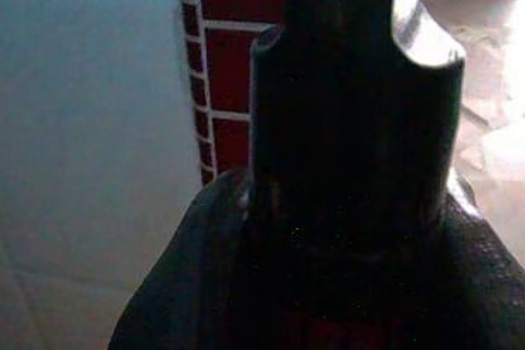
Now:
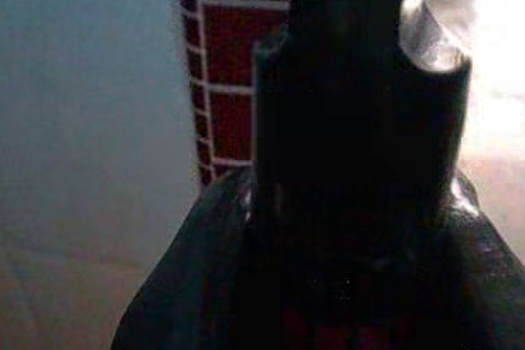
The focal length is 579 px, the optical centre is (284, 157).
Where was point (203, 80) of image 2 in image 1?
[206, 106]
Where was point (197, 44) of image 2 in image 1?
[199, 69]
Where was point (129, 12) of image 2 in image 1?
[131, 34]
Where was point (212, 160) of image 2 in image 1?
hidden
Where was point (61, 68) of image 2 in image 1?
[65, 91]
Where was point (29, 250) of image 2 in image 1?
[36, 272]
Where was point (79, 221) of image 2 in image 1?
[85, 245]
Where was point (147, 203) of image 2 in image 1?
[152, 229]
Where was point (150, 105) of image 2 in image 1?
[153, 130]
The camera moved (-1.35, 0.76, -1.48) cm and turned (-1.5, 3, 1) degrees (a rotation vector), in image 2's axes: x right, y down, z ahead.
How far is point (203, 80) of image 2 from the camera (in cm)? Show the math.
Match in image 1: (206, 106)
Lens distortion: small
With the camera's turn undone = (206, 106) rotated by (1.5, -3, -1) degrees = (174, 92)
Shift in x = 174 - 203 = -29 px
Pixels from centre = 174 - 284 = -110 px
Depth = (focal length × move right - pixels from centre × move ahead) / shift = (579 × (-1.35) - (-110) × (-1.48)) / (-29) = (-781.65 - 162.8) / (-29) = -944.45 / (-29) = 32.6 cm
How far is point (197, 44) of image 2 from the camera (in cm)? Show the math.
Match in image 1: (199, 69)
Lens distortion: small
With the camera's turn undone = (199, 69) rotated by (1.5, -3, -1) degrees = (166, 54)
Shift in x = 166 - 197 = -31 px
Pixels from centre = 166 - 284 = -118 px
Depth = (focal length × move right - pixels from centre × move ahead) / shift = (579 × (-1.35) - (-118) × (-1.48)) / (-31) = (-781.65 - 174.64) / (-31) = -956.29 / (-31) = 30.8 cm
